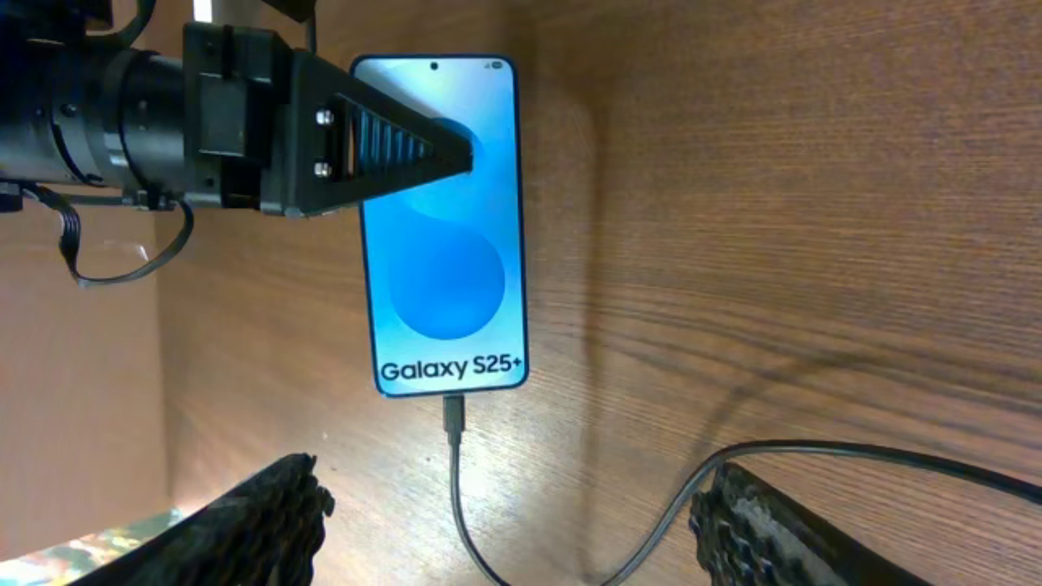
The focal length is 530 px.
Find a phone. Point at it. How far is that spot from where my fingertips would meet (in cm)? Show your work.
Where the fingertips would meet: pixel (515, 485), depth ~ 9.5 cm
Phone: pixel (443, 228), depth ~ 24.4 cm
Ahead = object depth - fingertip depth = 24.4 - 9.5 = 14.9 cm
Right of the fingertips ~ -3.3 cm
Down from the fingertips ~ -6.4 cm
Distance = sqrt(ahead**2 + right**2 + down**2) = sqrt(14.9**2 + (-3.3)**2 + (-6.4)**2) = 16.5 cm
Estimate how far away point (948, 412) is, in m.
0.177
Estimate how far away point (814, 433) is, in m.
0.204
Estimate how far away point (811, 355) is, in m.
0.203
